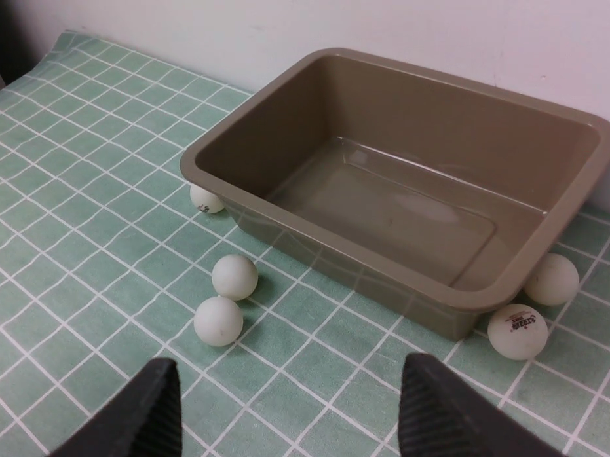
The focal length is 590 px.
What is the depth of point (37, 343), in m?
0.53
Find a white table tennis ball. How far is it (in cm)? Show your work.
Pixel: (516, 329)
Opposite edges: (517, 304), (517, 359)
Apparent span = 359 - 304 = 55 px
True span: about 3.9 cm
Distance from the camera = focal length * true span / apparent span = 590 * 3.9 / 55 = 41.8 cm
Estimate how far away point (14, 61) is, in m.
1.24
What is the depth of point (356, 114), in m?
0.63
